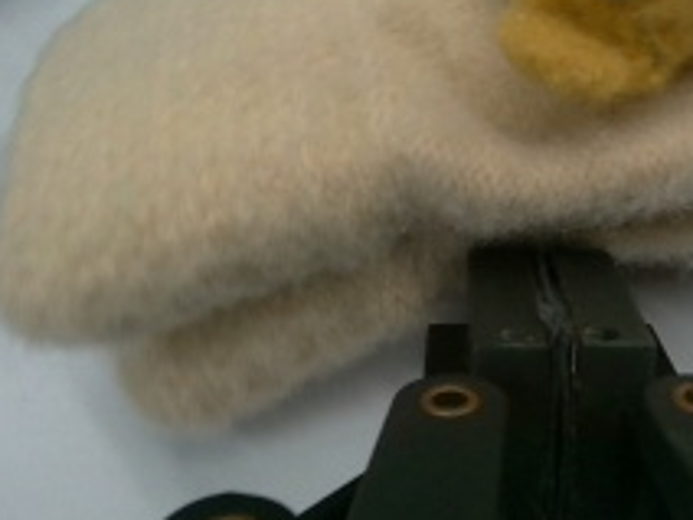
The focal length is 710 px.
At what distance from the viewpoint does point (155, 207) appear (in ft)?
0.33

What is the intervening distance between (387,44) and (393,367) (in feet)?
0.17

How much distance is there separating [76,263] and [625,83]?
76 mm

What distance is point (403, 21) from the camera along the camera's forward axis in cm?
10.4

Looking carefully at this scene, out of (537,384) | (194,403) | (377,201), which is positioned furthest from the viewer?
(194,403)

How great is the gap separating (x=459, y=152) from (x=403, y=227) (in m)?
0.01

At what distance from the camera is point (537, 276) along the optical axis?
84mm

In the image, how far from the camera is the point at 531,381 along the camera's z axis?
0.233 feet

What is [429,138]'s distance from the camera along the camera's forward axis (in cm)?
9.4

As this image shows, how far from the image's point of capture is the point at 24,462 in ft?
0.44

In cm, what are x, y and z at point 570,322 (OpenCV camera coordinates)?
(2.4, 0.7, 7.3)

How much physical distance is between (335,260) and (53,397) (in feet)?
0.21

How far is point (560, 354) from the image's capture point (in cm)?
7.2

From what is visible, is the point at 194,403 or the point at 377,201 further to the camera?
the point at 194,403

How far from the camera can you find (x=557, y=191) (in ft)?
0.27

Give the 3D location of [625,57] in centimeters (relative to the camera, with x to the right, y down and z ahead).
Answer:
(3.6, -2.6, 8.7)

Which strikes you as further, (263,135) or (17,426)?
(17,426)

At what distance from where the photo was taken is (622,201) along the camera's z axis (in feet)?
0.26

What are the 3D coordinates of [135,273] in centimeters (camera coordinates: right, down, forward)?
(-2.7, 0.2, 10.0)

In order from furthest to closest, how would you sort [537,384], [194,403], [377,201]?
1. [194,403]
2. [377,201]
3. [537,384]

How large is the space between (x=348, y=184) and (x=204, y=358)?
0.132ft
